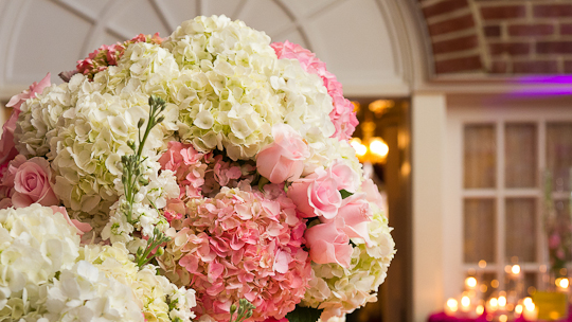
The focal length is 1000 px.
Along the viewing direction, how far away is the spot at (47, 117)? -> Approx. 1.33m.
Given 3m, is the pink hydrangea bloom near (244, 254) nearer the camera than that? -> Yes.
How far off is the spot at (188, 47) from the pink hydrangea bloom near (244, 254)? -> Approx. 0.31m.
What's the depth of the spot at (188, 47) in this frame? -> Approx. 1.36m.
